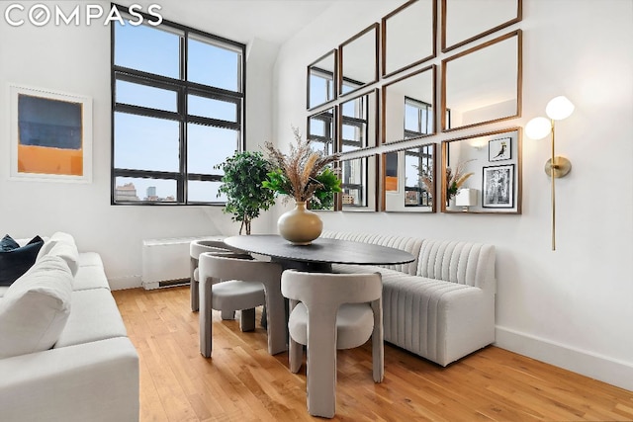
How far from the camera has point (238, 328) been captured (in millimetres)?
2926

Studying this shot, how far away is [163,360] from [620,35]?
3.73 meters

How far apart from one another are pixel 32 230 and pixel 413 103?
4582 millimetres

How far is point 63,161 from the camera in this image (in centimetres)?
397

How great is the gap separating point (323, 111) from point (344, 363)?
3.33 meters

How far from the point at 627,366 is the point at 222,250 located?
3.01m

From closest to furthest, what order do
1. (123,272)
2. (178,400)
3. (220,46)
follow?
(178,400)
(123,272)
(220,46)

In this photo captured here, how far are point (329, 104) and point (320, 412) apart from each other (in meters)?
3.72

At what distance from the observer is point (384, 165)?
12.0 feet

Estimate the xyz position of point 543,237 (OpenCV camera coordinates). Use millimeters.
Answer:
(1673, 197, 2385)

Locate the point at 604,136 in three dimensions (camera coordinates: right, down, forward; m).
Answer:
(1.88, -0.48, 2.11)

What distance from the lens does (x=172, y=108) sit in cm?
483

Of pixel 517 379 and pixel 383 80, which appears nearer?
pixel 517 379

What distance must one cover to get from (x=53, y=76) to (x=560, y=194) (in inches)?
213

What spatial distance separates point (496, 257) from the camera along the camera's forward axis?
2648 millimetres

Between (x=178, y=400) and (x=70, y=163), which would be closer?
(x=178, y=400)

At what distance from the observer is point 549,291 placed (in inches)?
92.7

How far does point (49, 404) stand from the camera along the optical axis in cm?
111

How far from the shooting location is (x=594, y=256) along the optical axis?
7.03 ft

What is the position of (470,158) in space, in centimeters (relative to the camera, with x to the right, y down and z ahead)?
(135, -46, 284)

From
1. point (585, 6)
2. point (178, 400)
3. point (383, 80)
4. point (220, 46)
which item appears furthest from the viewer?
point (220, 46)

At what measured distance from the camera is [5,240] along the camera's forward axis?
280 centimetres

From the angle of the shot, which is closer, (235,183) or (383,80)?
(383,80)
